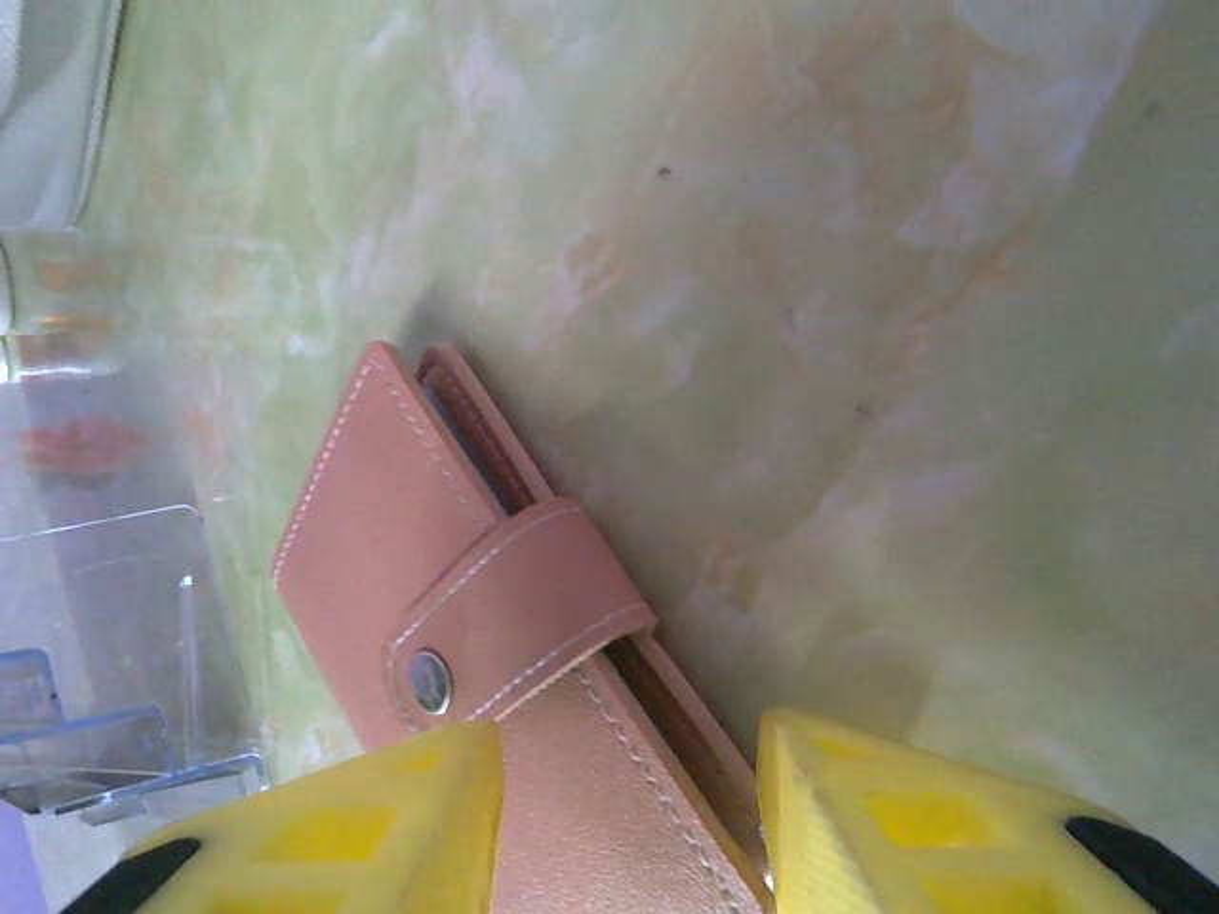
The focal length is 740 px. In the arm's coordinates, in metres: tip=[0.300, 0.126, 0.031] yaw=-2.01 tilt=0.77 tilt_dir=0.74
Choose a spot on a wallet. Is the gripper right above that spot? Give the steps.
Wallet: at (454, 591)
Spot straight below the gripper: (667, 724)
Offset right in the picture ≈ -0.031 m
Offset up in the picture ≈ 0.014 m
Picture right, in the arm's axes = (cos(yaw), sin(yaw)) = (cos(-2.01), sin(-2.01)) = (-0.425, -0.905)
Picture up, in the arm's axes = (-sin(yaw), cos(yaw)) = (0.905, -0.425)
Move = offset right × picture right + offset up × picture up = -0.031 × (-0.425, -0.905) + 0.014 × (0.905, -0.425) = (0.026, 0.022) m
Goal = tip + move = (0.300, 0.126) + (0.026, 0.022) = (0.326, 0.148) m
Length of the move = √(0.026² + 0.022²) = 0.034 m
Lined up (within 0.02 m)? 0.034 ≥ 0.02, so no
